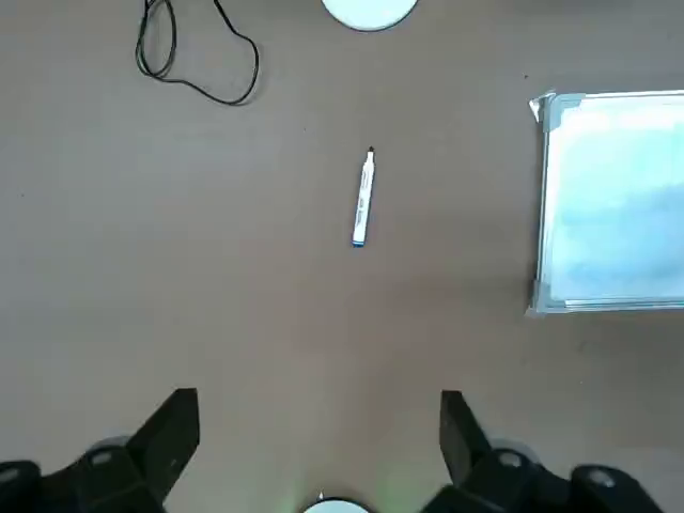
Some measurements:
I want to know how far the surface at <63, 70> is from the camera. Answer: Somewhere near 557 millimeters.
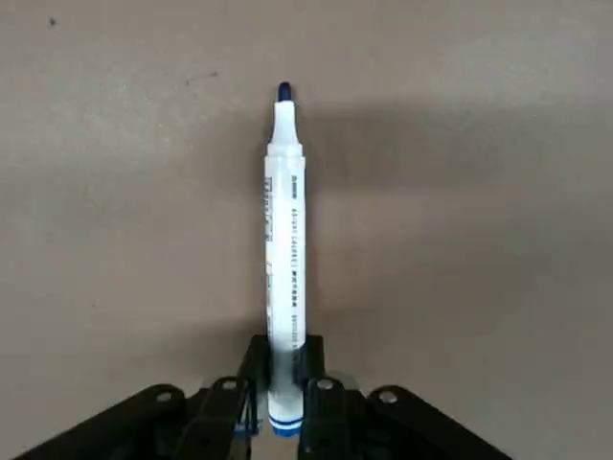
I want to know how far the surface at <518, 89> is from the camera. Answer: Somewhere near 140 millimeters.
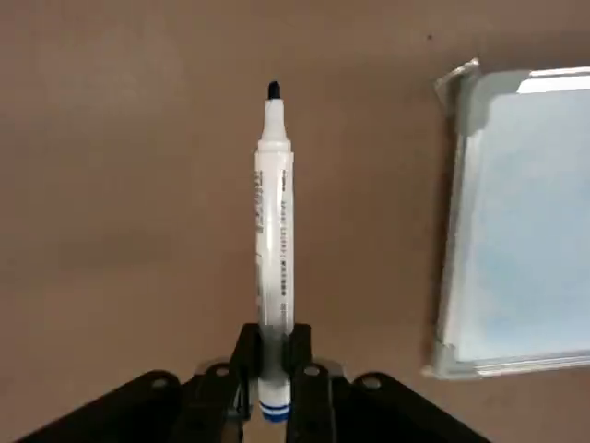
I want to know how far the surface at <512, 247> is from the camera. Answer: Somewhere near 325 millimeters.
